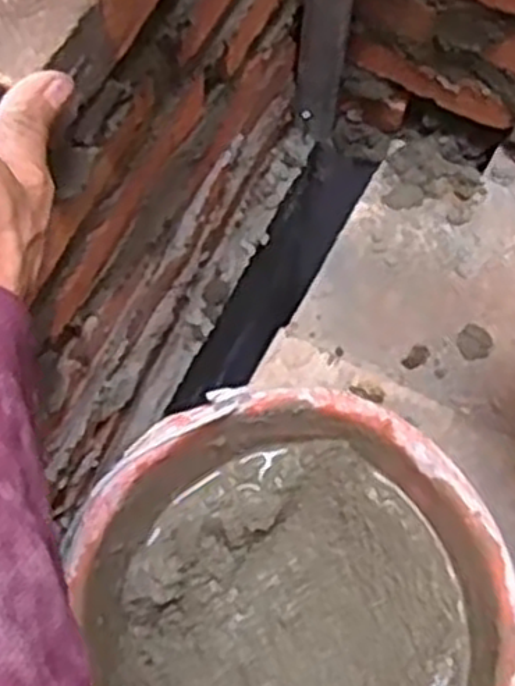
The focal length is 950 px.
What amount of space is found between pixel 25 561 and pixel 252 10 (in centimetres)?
42.8

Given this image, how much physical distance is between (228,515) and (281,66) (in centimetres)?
36.8

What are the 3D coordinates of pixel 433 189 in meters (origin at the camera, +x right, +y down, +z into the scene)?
(0.149, -0.130, 0.793)

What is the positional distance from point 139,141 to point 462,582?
31.6 cm

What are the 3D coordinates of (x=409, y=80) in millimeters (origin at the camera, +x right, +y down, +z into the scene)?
(127, -220, 777)

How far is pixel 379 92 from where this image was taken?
2.656 ft

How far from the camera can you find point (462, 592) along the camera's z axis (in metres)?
0.559

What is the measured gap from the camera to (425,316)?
2.463 ft

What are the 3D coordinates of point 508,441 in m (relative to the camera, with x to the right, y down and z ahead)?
(0.187, 0.073, 0.709)

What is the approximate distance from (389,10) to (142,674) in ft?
1.630

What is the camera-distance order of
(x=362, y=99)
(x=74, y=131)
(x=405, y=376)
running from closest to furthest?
(x=74, y=131) → (x=405, y=376) → (x=362, y=99)

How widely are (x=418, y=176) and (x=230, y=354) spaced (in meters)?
0.290

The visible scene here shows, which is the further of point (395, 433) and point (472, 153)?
point (472, 153)

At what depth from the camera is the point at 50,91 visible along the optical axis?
1.261ft

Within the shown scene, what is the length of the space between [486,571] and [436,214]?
1.128ft

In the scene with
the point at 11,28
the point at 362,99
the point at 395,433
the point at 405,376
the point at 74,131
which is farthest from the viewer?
the point at 362,99

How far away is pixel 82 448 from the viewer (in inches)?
25.94

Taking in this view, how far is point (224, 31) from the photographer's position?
0.577 meters

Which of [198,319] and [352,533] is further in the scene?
[198,319]

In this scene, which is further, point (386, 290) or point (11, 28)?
point (386, 290)

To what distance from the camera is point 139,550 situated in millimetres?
577

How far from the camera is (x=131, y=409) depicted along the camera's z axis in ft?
2.388

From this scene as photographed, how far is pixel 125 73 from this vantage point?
47.1 cm
